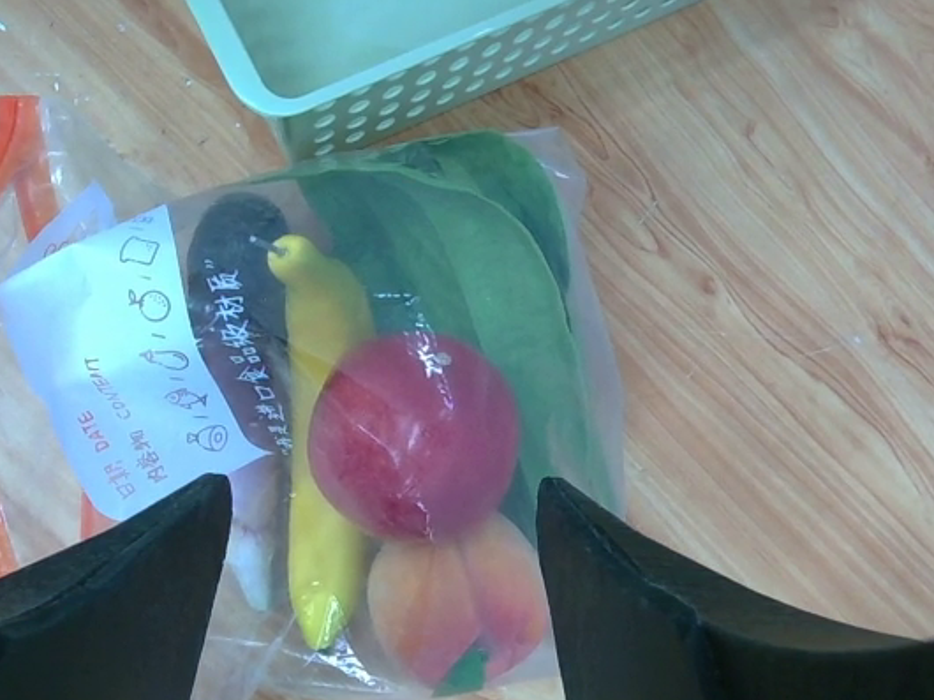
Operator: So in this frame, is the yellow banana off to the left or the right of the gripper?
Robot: Left
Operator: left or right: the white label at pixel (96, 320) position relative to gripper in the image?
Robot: Left
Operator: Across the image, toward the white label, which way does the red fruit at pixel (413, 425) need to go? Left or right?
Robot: Left
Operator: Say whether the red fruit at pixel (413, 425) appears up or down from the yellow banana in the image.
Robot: Down
